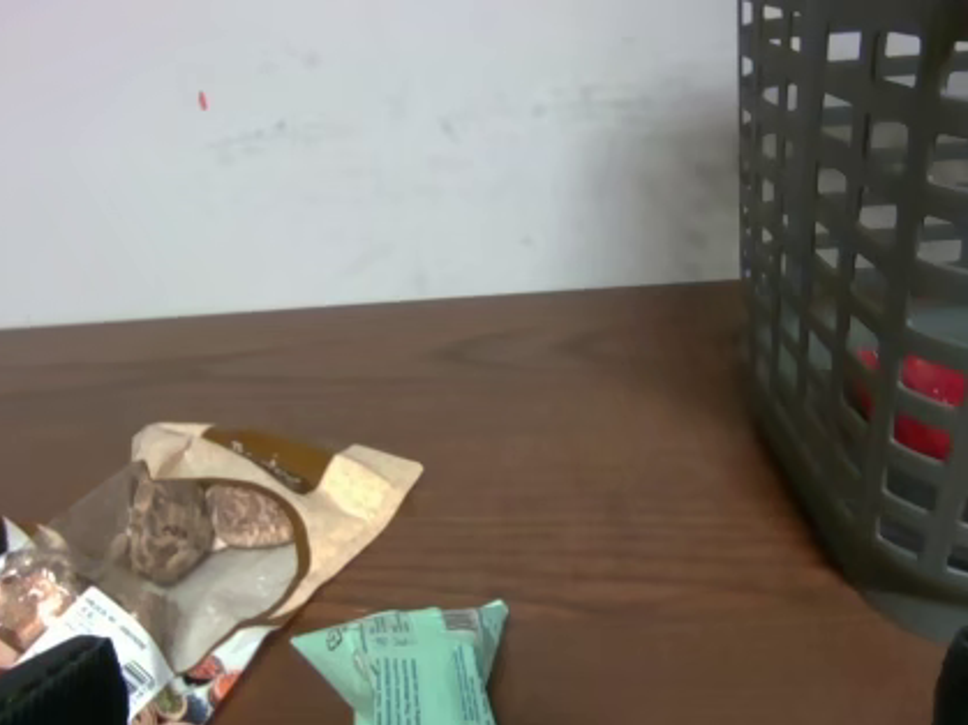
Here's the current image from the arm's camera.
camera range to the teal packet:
25 cm
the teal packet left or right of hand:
left
